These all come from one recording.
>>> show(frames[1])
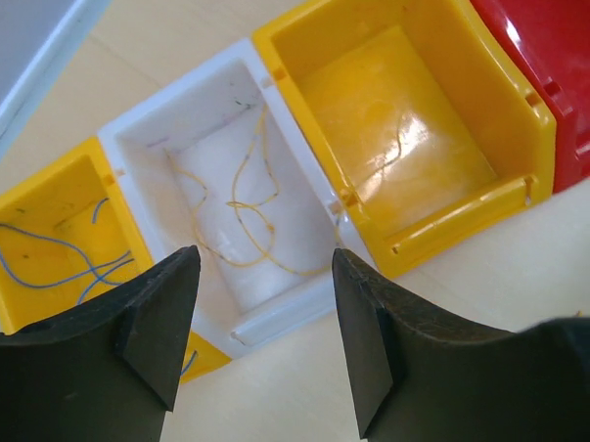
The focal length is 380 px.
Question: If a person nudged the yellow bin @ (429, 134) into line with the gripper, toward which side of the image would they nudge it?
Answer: left

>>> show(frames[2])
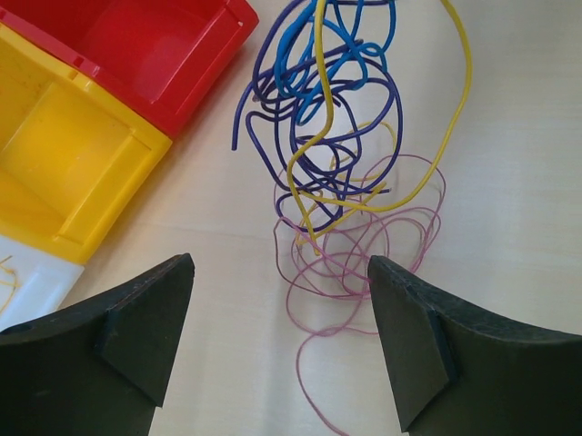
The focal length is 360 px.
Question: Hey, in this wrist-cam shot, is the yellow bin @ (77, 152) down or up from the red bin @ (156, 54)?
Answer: down

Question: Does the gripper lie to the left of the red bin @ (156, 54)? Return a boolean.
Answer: false

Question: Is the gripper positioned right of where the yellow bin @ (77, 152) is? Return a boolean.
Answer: true

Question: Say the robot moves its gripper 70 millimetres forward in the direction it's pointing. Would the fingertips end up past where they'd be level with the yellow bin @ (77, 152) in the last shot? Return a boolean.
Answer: false

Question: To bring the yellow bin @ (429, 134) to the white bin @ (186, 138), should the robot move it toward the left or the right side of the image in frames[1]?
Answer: left

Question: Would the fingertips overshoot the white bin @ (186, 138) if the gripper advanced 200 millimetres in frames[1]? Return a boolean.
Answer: true

